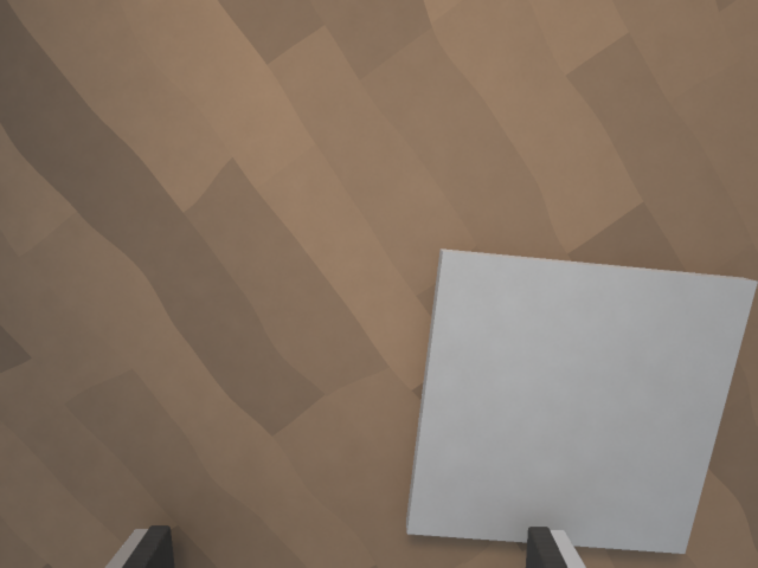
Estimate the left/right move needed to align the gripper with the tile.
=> 67mm to the right, more or less.
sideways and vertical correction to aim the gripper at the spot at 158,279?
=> I'd say 55mm to the left and 87mm up.
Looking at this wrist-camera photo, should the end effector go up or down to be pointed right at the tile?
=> In the picture, up.
